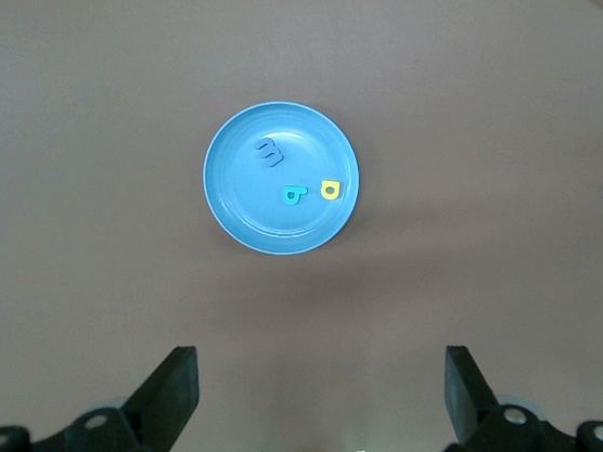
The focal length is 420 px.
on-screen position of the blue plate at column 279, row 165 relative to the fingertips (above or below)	Above.
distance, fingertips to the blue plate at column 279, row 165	409 millimetres.
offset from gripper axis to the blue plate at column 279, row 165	Left: 82 millimetres, then up: 69 millimetres.
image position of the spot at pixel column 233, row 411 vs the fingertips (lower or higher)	Lower.
